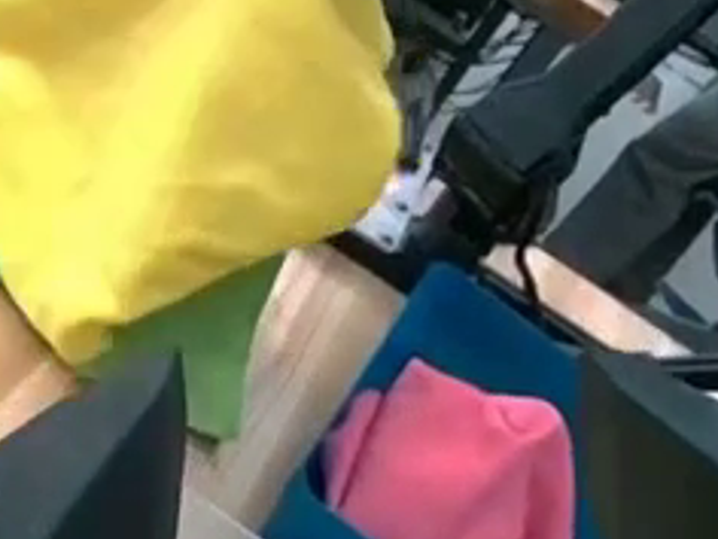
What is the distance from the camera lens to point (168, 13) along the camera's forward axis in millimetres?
494

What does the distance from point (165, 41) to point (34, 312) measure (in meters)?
0.16

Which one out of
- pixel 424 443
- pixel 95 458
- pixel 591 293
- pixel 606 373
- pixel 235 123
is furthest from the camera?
pixel 591 293

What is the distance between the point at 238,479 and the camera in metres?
0.54

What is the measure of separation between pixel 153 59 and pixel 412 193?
1.116 feet

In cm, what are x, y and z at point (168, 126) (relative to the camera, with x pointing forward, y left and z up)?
(48.5, 9.6, 7.2)

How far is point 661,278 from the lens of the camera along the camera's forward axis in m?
2.54

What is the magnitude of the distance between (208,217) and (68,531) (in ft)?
1.41

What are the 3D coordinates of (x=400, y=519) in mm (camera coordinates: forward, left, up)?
(510, -20, -127)

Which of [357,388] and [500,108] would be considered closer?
[357,388]

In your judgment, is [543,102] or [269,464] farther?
[543,102]

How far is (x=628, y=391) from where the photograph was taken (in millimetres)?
93

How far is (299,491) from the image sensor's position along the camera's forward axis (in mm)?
480

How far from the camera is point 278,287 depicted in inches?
26.63

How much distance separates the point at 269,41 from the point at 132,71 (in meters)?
0.10

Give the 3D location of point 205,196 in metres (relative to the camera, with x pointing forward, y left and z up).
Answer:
(0.484, 0.077, 0.036)

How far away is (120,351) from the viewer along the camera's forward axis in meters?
0.54

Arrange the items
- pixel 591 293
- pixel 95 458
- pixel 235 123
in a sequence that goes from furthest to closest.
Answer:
pixel 591 293, pixel 235 123, pixel 95 458

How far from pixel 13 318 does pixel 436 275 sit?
27.8 centimetres

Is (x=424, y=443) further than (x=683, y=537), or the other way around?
(x=424, y=443)

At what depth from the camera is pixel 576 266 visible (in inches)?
98.88

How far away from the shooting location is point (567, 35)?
168.5 cm

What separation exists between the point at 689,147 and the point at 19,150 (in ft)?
6.38
